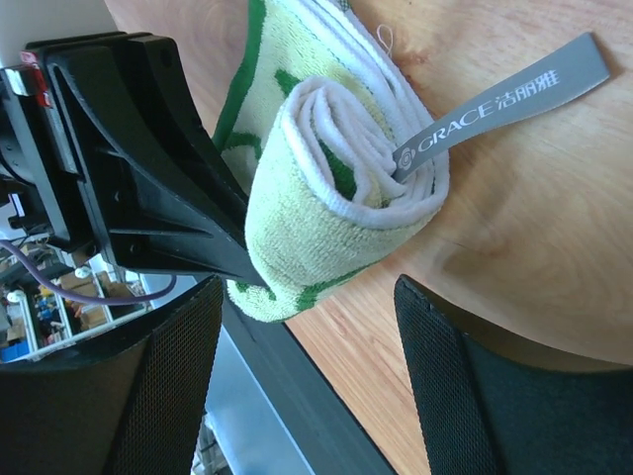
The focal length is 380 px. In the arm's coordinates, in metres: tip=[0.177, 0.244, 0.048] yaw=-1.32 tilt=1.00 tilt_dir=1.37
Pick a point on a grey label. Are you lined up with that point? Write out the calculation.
Grey label: at (568, 73)
Going straight down, the gripper lands at: (309, 288)
Gap right in the picture ~ 0.056 m
Gap up in the picture ~ 0.079 m
Picture right, in the arm's axes = (cos(yaw), sin(yaw)) = (cos(-1.32), sin(-1.32)) = (0.248, -0.969)
Picture up, in the arm's axes = (-sin(yaw), cos(yaw)) = (0.969, 0.248)
Move = gap right * picture right + gap up * picture up = 0.056 * (0.248, -0.969) + 0.079 * (0.969, 0.248) = (0.090, -0.035) m
Goal = tip + move = (0.177, 0.244) + (0.090, -0.035) = (0.267, 0.209) m
Distance to move = sqrt(0.090**2 + (-0.035)**2) = 0.097 m
Lined up (within 0.02 m)? 0.097 >= 0.02, so no
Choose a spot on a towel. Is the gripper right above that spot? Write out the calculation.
Towel: at (319, 109)
Going straight down, the gripper lands at: (309, 288)
Gap right in the picture ~ 0.005 m
Gap up in the picture ~ 0.067 m
Picture right, in the arm's axes = (cos(yaw), sin(yaw)) = (cos(-1.32), sin(-1.32)) = (0.248, -0.969)
Picture up, in the arm's axes = (-sin(yaw), cos(yaw)) = (0.969, 0.248)
Move = gap right * picture right + gap up * picture up = 0.005 * (0.248, -0.969) + 0.067 * (0.969, 0.248) = (0.066, 0.012) m
Goal = tip + move = (0.177, 0.244) + (0.066, 0.012) = (0.243, 0.256) m
Distance to move = sqrt(0.066**2 + 0.012**2) = 0.067 m
Lined up (within 0.02 m)? 0.067 >= 0.02, so no
